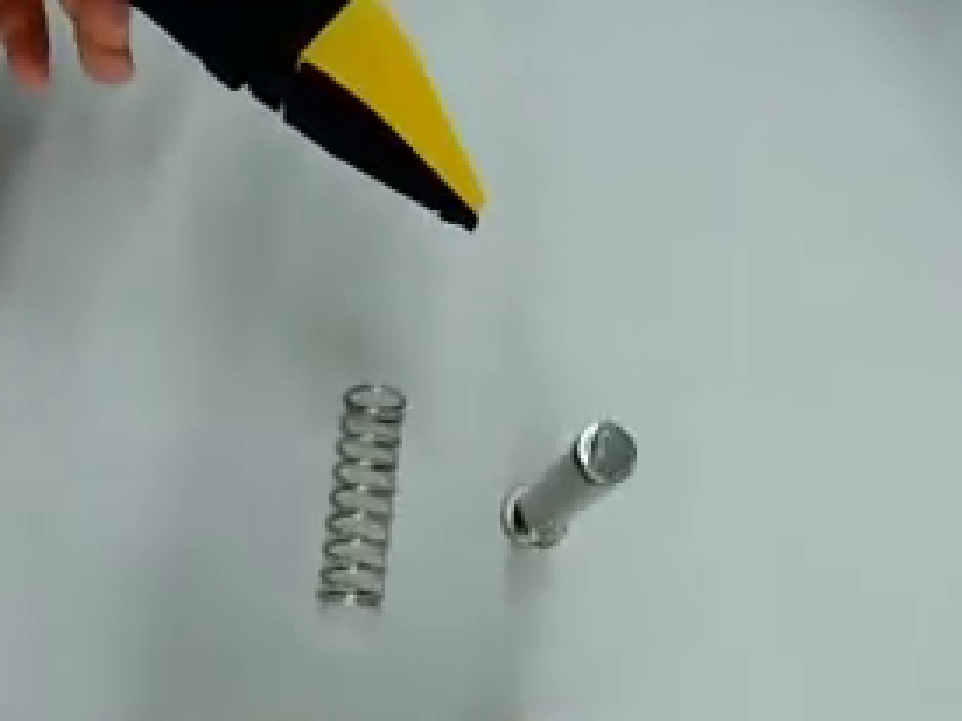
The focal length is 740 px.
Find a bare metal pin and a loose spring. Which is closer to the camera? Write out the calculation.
Bare metal pin: at (564, 484), depth ≈ 13.4 cm
Loose spring: at (365, 498), depth ≈ 18.1 cm
Depths: 13.4 < 18.1
Closer: bare metal pin
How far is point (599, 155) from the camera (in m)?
0.224
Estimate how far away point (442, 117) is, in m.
0.128
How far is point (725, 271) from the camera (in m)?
0.211
